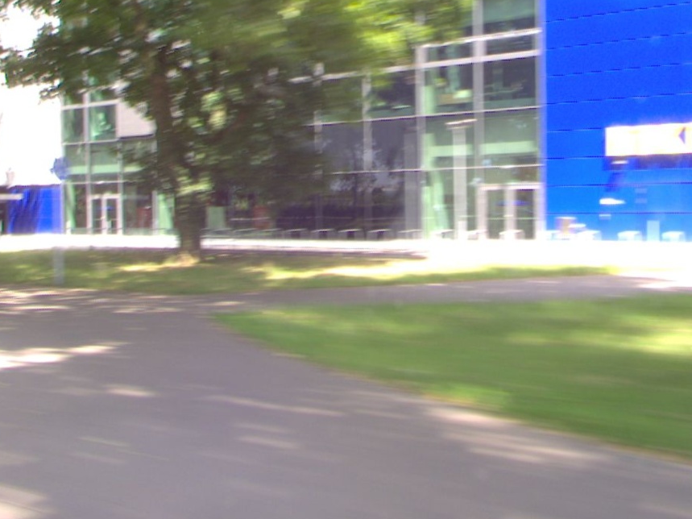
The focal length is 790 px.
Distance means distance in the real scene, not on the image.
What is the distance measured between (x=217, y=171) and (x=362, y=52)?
10.4 m

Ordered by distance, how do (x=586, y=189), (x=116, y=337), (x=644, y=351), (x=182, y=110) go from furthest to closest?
(x=586, y=189), (x=182, y=110), (x=116, y=337), (x=644, y=351)

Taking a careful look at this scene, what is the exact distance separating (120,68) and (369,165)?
37.6 ft

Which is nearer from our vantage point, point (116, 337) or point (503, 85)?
point (116, 337)

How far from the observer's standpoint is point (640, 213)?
2913 centimetres

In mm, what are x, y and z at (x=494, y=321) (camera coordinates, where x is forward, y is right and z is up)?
(10683, 1992, -790)

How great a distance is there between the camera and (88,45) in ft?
84.3

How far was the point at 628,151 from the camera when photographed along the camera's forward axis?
2910cm

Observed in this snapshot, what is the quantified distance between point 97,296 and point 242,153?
341 inches

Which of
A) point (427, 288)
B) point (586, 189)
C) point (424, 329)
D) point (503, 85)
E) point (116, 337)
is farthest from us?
point (503, 85)

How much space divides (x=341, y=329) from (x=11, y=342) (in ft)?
13.8

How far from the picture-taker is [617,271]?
65.8 feet

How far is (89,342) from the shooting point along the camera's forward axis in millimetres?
10085

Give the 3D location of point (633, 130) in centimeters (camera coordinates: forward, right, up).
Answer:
(2900, 1063, 460)

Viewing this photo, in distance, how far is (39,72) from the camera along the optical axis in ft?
81.6

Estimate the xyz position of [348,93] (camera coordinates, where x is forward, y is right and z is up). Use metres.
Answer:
(15.95, 0.04, 3.24)

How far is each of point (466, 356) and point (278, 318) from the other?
4735mm

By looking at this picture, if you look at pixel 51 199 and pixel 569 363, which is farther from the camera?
pixel 51 199

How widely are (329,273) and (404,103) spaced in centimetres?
2211

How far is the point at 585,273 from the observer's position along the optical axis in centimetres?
1985

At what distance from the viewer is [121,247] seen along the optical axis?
115ft

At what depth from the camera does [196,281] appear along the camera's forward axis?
64.5 feet
